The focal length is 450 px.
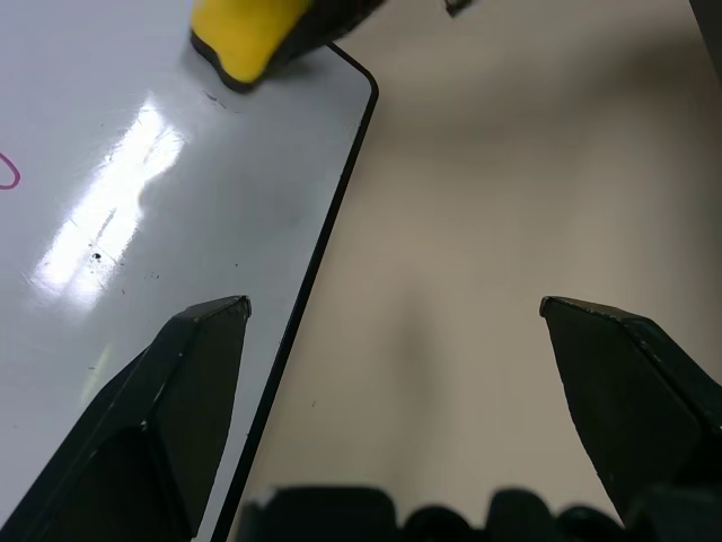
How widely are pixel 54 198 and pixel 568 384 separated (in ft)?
0.510

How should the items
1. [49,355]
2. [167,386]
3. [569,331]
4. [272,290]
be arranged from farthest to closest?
[272,290]
[49,355]
[569,331]
[167,386]

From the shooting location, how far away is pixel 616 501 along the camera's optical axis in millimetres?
76

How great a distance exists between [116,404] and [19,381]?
0.084 m

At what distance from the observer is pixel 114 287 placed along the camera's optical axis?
141mm

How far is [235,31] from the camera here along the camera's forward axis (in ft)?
0.581

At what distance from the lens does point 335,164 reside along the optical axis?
206mm

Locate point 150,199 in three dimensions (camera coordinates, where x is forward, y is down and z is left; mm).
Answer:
(156, -26, 74)

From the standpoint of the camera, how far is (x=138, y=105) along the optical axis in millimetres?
165

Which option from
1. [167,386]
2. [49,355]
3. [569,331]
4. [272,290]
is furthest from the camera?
[272,290]

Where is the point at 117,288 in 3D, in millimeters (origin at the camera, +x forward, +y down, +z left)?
(141, 5, 78)

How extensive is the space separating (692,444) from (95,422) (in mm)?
82

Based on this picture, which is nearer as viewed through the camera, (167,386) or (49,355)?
(167,386)

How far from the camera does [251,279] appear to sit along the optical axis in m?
0.166

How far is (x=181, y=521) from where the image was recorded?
0.066 metres

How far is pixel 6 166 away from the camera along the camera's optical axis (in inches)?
5.29

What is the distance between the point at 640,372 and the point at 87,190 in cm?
16.1

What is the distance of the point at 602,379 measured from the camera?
0.264 feet

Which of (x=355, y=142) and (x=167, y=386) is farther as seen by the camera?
(x=355, y=142)

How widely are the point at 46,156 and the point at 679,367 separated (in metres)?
0.176

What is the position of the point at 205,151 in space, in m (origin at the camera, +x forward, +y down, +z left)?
(0.174, -0.047, 0.061)

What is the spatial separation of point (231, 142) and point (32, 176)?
0.070m

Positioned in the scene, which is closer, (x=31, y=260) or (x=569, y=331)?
(x=569, y=331)
